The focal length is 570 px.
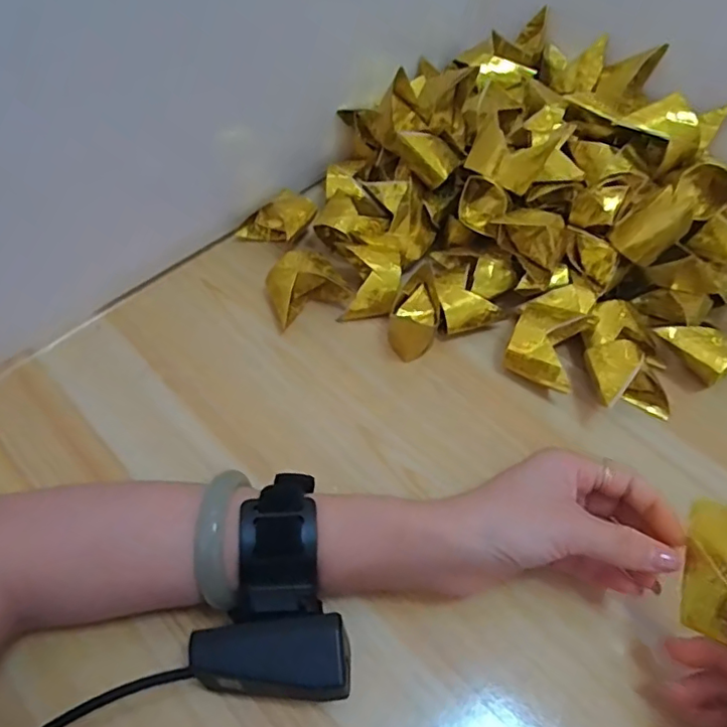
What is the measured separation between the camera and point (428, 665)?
0.298 m

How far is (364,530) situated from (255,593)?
0.058 metres

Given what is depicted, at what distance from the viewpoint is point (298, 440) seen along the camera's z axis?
358mm

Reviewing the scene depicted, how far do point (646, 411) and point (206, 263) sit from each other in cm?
32.9

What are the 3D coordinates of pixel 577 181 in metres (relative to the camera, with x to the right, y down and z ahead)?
(0.156, -0.133, 0.428)

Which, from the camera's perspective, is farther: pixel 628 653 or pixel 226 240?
pixel 226 240

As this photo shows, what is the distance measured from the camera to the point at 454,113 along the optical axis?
18.28 inches

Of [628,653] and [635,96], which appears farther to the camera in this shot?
[635,96]

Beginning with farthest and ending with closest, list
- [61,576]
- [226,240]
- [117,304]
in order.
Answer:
[226,240]
[117,304]
[61,576]

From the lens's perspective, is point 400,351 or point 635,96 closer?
point 400,351

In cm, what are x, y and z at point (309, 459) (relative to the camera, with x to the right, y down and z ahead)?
(-3.3, 5.9, 35.1)

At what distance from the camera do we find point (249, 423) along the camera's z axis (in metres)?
0.360

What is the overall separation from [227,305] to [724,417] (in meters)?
0.346

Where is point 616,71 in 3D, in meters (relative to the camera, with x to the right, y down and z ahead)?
(0.200, -0.231, 0.467)

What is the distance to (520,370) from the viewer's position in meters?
0.380

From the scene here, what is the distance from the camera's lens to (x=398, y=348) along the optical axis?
39.2 centimetres

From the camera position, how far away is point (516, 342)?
0.380 m

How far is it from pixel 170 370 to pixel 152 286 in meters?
0.079

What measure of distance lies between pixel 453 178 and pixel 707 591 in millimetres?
310

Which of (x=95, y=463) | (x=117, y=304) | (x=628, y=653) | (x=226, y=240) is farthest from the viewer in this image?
(x=226, y=240)

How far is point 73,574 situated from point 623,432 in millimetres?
321

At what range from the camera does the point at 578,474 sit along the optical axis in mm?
288

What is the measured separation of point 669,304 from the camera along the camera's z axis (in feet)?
1.376
